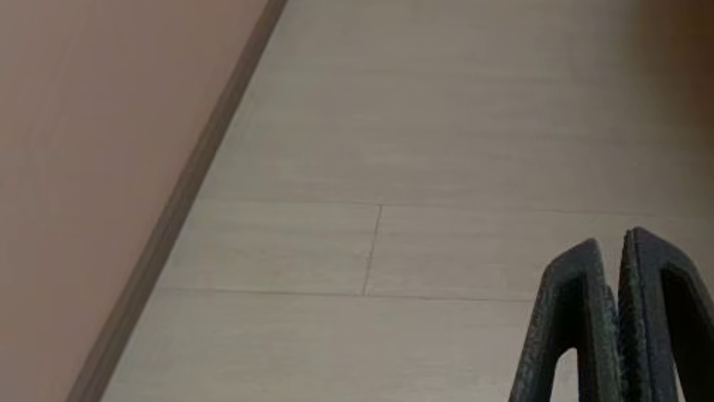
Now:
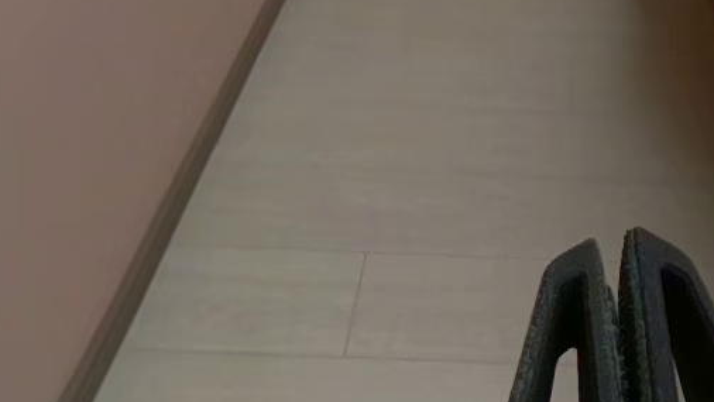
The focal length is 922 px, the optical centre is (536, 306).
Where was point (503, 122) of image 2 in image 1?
[507, 88]
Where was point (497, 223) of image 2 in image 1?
[503, 179]
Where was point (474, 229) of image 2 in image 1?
[482, 183]
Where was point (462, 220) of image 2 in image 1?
[470, 176]
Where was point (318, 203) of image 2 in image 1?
[334, 161]
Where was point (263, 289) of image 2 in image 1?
[285, 237]
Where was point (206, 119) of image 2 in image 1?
[228, 83]
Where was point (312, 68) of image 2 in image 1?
[326, 39]
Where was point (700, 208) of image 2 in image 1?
[695, 165]
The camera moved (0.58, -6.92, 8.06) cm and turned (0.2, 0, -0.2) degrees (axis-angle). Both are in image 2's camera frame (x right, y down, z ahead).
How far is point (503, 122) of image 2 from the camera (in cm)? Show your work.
In image 1: (507, 88)
Lens distortion: small
Corrected for the turn = (507, 88) rotated by (-0.2, 0, 0.2) degrees = (508, 91)
Shift in y = 91 - 122 = -31 px
Pixels from centre = 91 - 306 = -215 px
Depth = (focal length * move down - pixels from centre * move ahead) / shift = (922 * (-6.92) - (-215) * 8.06) / (-31) = (-6380.24 - (-1732.9)) / (-31) = -4647.34 / (-31) = 149.9 cm
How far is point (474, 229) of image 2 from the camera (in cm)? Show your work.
In image 1: (482, 183)
Lens distortion: small
Corrected for the turn = (482, 183) rotated by (-0.2, 0, 0.2) degrees = (482, 186)
Shift in y = 186 - 229 = -43 px
Pixels from centre = 186 - 306 = -120 px
Depth = (focal length * move down - pixels from centre * move ahead) / shift = (922 * (-6.92) - (-120) * 8.06) / (-43) = (-6380.24 - (-967.2)) / (-43) = -5413.04 / (-43) = 125.9 cm
